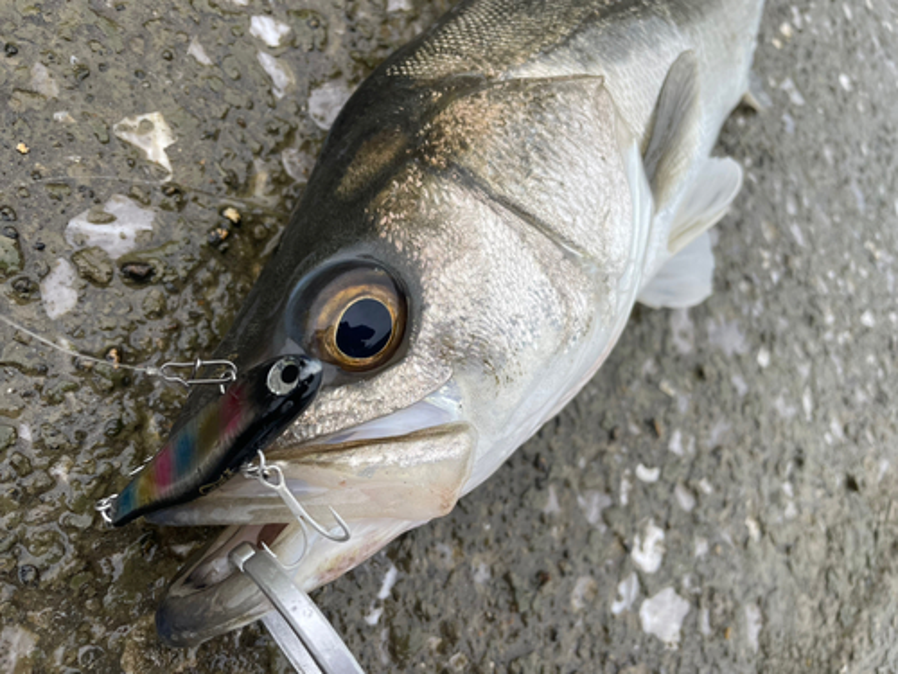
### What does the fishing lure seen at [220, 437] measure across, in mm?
17 millimetres

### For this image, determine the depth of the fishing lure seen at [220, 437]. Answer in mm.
194 millimetres

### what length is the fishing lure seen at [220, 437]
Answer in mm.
66 millimetres

